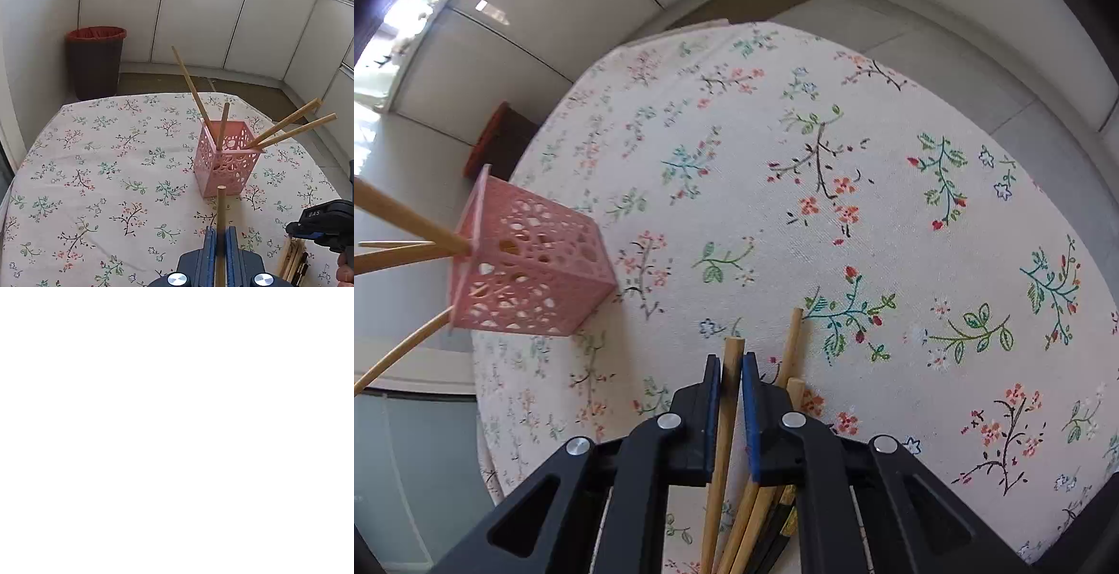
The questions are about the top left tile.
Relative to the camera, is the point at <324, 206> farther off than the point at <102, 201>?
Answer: no
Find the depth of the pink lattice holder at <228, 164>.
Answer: It's roughly 31.4 cm from the lens.
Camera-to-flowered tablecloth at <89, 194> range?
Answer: 33.8 cm from the camera.
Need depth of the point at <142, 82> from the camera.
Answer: It's about 119.0 cm away.
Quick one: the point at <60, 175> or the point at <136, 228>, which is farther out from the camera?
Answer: It would be the point at <60, 175>.
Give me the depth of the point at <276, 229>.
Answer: Approximately 32.3 cm.
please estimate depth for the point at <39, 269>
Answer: 23.5 cm.
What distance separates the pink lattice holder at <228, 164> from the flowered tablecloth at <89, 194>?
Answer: roughly 21.3 cm
